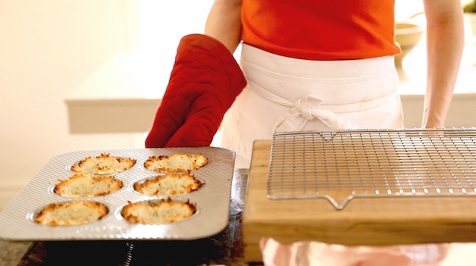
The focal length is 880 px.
- Of the red oven mitt and the surface at (192,205), is the latter farther from the camera? Write 1 for yes and 0 for no.
- 0
- Depth reading at the white apron?
- Around 1.60 m
- What's the depth to the surface at (355,198)?
- Around 1.22 m
- How much distance separates the camera from the surface at (378,163)?
- Around 1.32 m
- how far away is the surface at (345,151) from the camera in this shot
- Around 1.37 m
